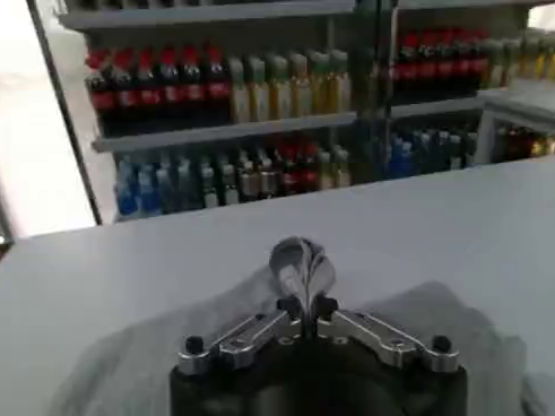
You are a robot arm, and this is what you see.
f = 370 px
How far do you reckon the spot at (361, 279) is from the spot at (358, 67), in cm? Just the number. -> 105.8
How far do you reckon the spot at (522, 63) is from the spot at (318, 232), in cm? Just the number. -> 142.0
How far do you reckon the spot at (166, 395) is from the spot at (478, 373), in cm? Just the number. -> 23.7
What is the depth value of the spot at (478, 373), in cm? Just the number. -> 27.6
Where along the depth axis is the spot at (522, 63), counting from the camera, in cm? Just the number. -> 141.6
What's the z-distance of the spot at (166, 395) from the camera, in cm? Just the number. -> 28.0
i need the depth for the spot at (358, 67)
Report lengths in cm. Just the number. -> 126.9
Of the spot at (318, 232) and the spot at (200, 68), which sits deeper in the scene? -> spot at (200, 68)
